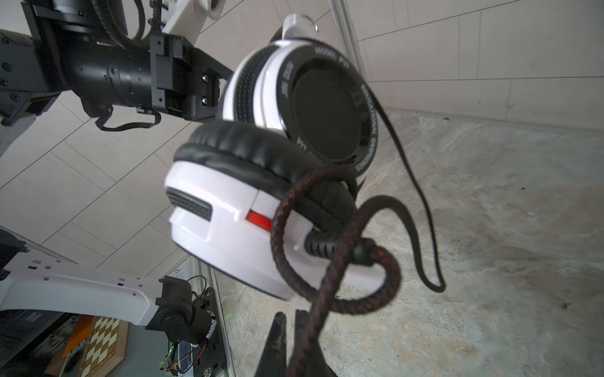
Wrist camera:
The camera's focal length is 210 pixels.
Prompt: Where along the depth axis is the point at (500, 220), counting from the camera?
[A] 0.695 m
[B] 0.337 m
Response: B

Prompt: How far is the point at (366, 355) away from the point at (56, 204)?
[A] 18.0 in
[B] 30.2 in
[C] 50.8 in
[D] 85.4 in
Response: B

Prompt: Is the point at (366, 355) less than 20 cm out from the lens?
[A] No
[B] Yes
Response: A

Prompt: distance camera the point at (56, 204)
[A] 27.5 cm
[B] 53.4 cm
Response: B

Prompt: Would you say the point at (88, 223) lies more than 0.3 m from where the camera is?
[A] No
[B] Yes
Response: B

